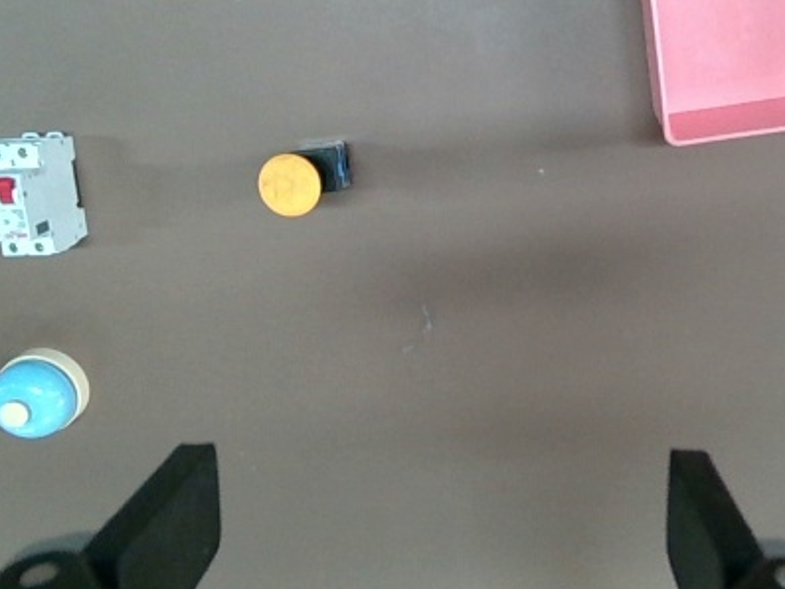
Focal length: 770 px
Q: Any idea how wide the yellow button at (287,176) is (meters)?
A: around 0.038m
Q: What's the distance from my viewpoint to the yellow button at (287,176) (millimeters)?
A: around 463mm
